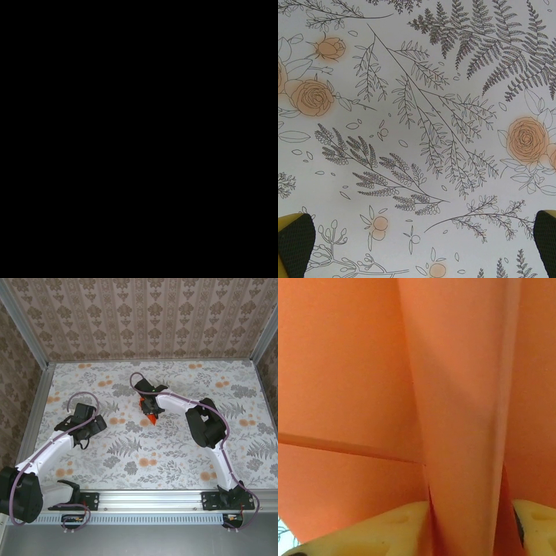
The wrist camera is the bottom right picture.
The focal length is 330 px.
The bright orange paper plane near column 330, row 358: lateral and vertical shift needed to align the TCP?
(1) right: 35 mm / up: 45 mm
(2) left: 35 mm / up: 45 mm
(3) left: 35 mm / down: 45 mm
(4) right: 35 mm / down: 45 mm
(2) left: 35 mm / up: 45 mm

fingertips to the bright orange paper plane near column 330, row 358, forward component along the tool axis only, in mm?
7 mm

